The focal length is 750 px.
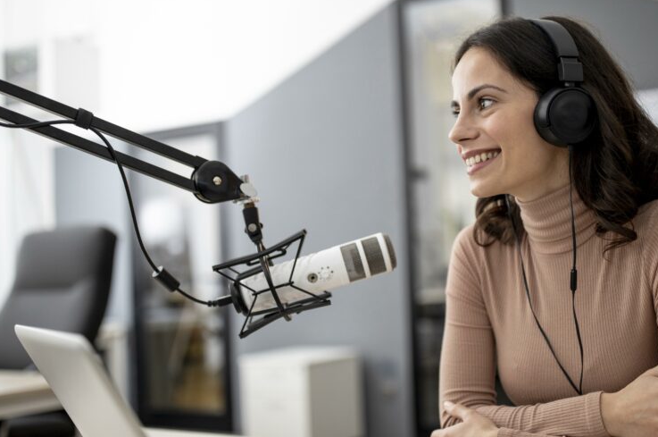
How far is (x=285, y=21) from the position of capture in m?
4.76

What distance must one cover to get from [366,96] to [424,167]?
553mm

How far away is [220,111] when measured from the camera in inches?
205

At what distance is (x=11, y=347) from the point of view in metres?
2.60

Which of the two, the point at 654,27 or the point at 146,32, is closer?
the point at 654,27

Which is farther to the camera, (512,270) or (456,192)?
(456,192)

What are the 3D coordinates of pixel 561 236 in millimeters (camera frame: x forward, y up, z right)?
(1286, -31, 400)

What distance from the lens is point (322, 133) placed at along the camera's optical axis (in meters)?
4.56

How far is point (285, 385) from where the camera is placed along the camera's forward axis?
407cm

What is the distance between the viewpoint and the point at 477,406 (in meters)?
1.22

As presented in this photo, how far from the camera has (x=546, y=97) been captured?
1210 millimetres

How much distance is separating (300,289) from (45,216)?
185 inches

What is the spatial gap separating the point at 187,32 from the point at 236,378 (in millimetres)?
2398

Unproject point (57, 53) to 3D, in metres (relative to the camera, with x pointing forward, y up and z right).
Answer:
(5.11, 1.10, -1.81)

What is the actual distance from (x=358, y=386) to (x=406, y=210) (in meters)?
1.06

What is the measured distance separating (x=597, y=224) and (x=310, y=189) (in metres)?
3.46

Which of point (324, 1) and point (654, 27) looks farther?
point (324, 1)

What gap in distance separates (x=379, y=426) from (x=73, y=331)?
2.31 metres

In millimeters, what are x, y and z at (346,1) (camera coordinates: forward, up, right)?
(4433, 1271, 106)

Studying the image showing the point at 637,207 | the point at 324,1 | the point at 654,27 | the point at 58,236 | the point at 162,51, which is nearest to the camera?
the point at 637,207

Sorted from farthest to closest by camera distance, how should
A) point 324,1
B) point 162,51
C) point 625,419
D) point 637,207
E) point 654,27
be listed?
point 162,51, point 324,1, point 654,27, point 637,207, point 625,419

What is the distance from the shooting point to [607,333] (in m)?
1.19

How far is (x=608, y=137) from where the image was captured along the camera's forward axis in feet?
4.08
